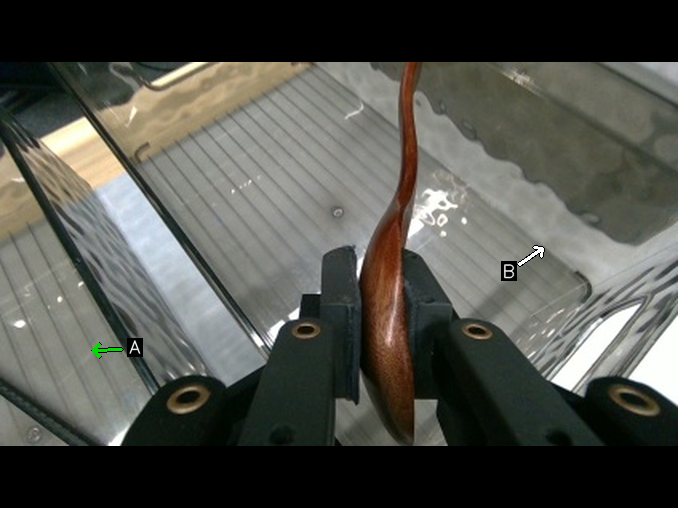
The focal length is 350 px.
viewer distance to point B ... 7.7 in
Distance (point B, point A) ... 9.8 in
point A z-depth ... 6.9 in
